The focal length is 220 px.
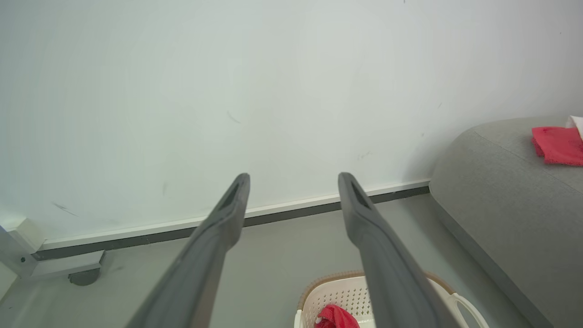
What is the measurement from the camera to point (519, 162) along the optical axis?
0.427m

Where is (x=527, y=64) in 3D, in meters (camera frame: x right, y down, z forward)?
(0.672, -0.314, 0.587)

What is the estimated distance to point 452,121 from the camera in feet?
2.093

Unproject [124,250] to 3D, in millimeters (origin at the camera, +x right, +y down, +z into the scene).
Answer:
(-465, 213, 595)

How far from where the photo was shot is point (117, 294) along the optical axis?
0.502 meters

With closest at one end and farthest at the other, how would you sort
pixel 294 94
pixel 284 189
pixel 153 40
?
1. pixel 153 40
2. pixel 294 94
3. pixel 284 189

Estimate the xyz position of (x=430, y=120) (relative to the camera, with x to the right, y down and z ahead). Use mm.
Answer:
(392, -153, 619)

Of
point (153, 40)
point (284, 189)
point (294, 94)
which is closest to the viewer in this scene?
point (153, 40)

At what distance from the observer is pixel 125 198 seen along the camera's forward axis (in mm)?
530

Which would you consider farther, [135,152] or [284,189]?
[284,189]

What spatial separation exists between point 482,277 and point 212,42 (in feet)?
2.678

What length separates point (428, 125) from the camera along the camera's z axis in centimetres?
62.7

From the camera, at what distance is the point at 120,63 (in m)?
0.390

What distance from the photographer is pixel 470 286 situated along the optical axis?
0.520m

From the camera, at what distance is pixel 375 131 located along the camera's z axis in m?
0.597

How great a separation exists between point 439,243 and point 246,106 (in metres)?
0.641

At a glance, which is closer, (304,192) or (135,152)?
(135,152)

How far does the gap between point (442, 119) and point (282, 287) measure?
63.5 cm

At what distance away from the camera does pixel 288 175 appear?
1.996 feet

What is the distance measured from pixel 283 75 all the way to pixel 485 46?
527mm

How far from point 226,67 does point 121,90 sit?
8.08 inches

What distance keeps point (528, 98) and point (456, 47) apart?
37.8 cm

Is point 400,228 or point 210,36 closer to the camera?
point 210,36
